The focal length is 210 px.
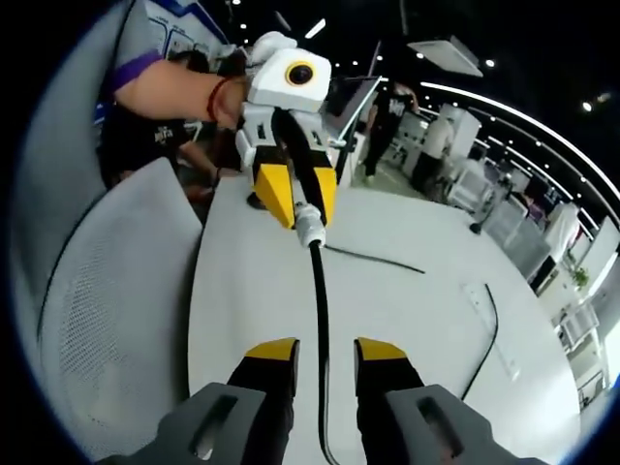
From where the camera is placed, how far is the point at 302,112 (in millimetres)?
179

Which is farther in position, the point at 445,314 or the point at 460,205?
the point at 460,205

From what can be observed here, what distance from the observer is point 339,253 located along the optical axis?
411mm

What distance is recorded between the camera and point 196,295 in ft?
0.85

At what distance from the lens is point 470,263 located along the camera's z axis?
52.3 cm

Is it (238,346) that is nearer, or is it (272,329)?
(238,346)

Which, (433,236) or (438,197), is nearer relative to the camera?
(433,236)

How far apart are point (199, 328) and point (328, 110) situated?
2.611 feet

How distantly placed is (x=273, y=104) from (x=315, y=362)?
298 mm

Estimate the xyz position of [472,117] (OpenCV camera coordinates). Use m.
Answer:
(3.755, -3.008, 3.267)

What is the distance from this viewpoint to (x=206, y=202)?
758 millimetres

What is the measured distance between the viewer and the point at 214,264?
31.1cm

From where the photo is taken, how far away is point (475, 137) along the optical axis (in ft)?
11.53

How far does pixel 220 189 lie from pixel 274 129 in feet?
1.29

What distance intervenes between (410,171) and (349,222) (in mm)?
4212

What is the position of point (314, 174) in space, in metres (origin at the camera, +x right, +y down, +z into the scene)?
(-0.003, -0.052, 0.156)

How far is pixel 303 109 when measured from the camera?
0.18 meters
